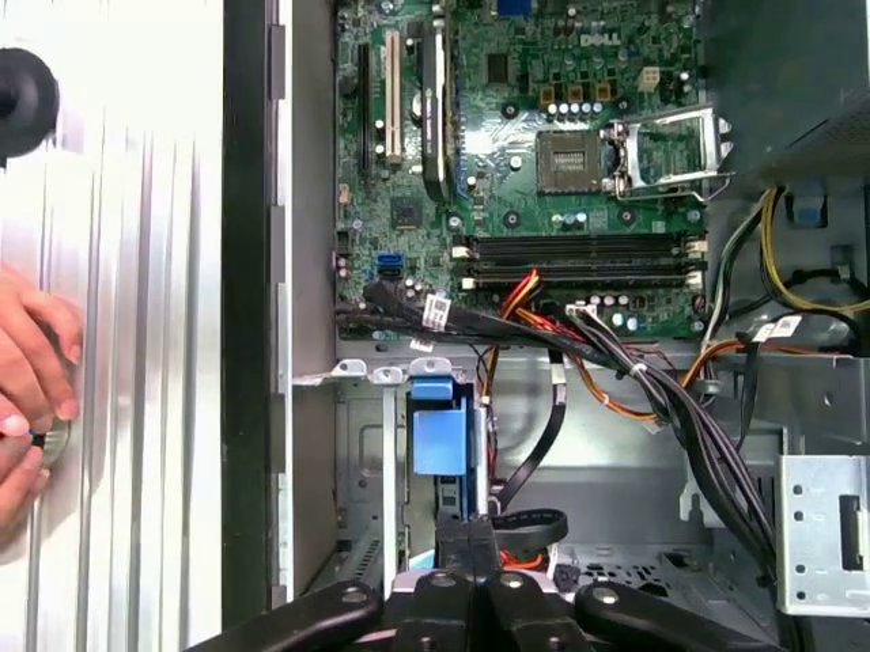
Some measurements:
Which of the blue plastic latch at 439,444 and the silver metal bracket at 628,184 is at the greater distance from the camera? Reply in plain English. The farther one is the silver metal bracket.
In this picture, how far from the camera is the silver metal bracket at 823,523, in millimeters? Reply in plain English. The camera is 203 millimetres from the silver metal bracket at 823,523.
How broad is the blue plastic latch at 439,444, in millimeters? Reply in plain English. That'd be about 22 millimetres.
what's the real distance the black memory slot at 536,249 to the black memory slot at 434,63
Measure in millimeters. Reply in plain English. That's roughly 128 millimetres.
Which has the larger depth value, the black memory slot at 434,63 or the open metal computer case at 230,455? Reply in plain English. Looks like the black memory slot.
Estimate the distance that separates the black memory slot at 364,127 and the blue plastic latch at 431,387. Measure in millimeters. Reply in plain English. Around 219 millimetres.
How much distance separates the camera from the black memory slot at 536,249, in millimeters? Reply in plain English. Depth: 352 millimetres.
